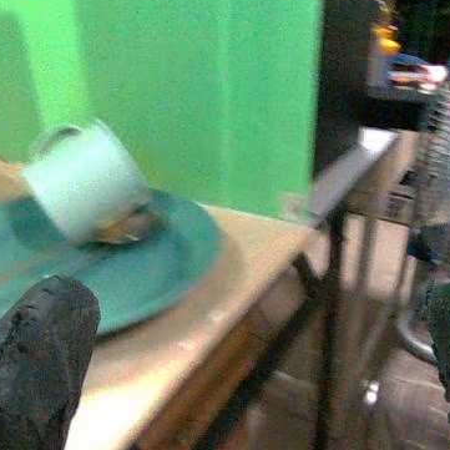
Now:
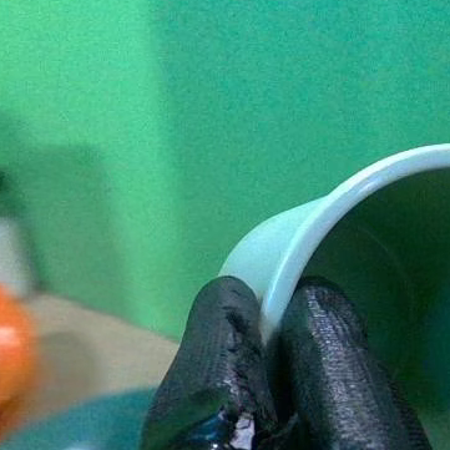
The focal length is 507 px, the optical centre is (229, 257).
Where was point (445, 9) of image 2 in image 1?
out of view
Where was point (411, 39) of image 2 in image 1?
out of view
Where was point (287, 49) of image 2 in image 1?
out of view
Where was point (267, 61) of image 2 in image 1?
out of view
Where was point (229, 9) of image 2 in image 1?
out of view
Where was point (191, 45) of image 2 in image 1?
out of view
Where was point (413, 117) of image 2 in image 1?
out of view
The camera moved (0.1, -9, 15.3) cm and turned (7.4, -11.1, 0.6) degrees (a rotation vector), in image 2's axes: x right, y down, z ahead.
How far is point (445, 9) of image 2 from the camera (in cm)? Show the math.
In image 1: out of view, so can't triangulate
Estimated depth: about 21.7 cm
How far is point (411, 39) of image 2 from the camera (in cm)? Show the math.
In image 1: out of view, so can't triangulate
Estimated depth: about 23.1 cm
